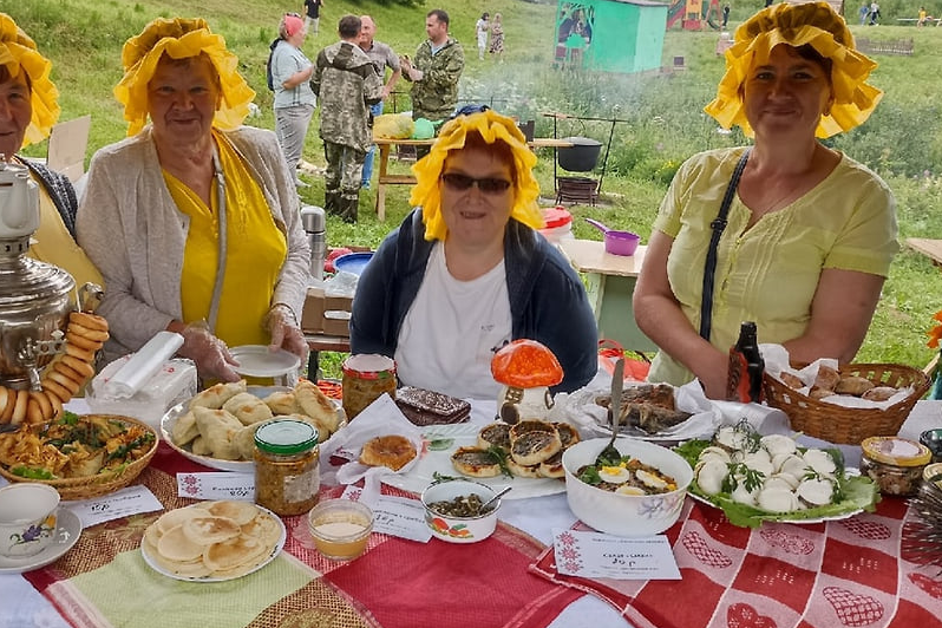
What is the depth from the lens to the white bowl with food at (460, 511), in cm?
165.5
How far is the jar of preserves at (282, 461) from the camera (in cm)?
169.7
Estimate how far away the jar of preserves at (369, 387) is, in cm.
213.7
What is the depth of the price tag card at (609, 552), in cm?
159.5
